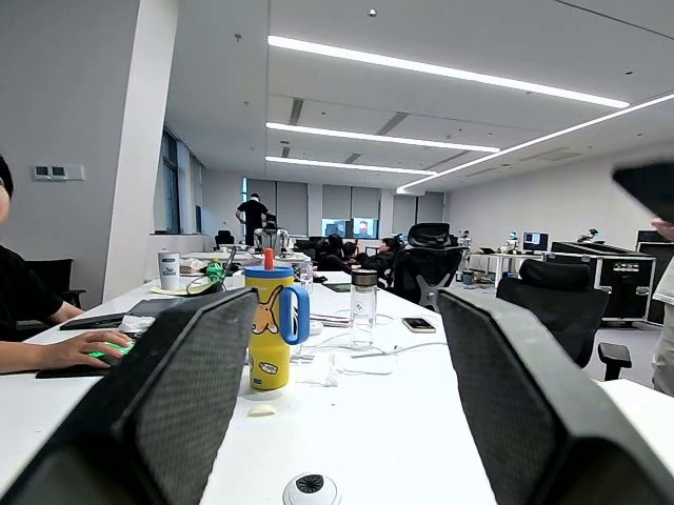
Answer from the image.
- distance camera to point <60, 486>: 0.044m
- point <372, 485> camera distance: 0.344m
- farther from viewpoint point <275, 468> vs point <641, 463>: point <275, 468>
